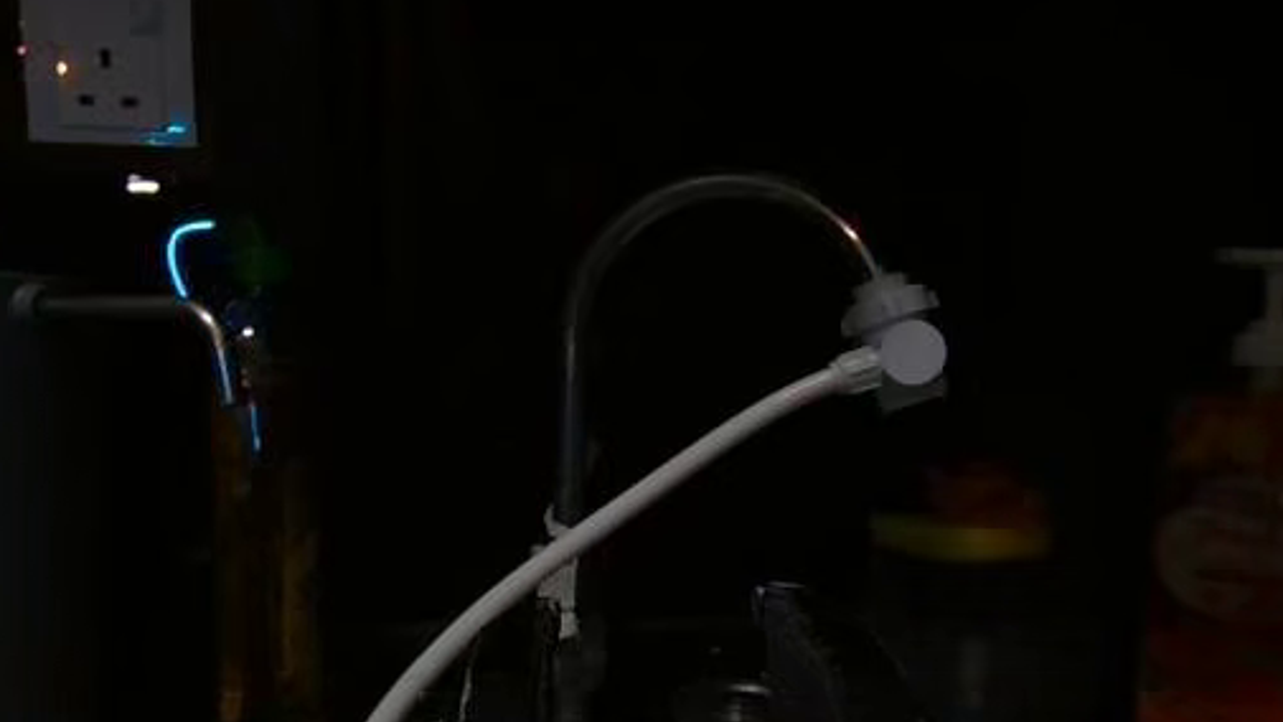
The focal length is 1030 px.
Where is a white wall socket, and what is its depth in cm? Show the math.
Pixel: (105, 41)
Edges: (24, 59), (191, 59)
Apparent size = 191 - 24 = 167 px
True size ≈ 8.2 cm
Depth = focal length · true size / apparent size = 1030 · 8.2 / 167 = 50.6 cm
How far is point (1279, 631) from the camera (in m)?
0.527
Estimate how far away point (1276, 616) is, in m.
0.528
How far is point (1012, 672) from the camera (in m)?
0.595
